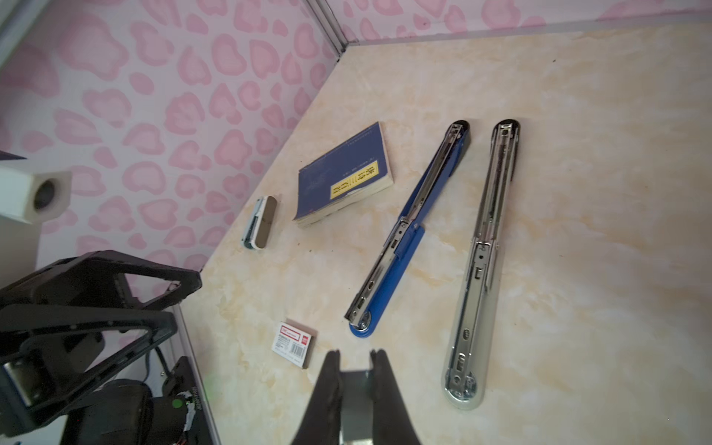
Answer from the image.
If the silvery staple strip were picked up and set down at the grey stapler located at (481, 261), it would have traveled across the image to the right.
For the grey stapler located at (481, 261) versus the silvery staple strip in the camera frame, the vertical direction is up.
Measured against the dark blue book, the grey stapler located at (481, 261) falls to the right in the image.
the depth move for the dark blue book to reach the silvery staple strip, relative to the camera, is closer
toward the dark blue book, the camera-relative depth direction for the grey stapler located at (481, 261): farther
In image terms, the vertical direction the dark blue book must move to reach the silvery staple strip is down.
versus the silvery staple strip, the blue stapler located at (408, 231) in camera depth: farther
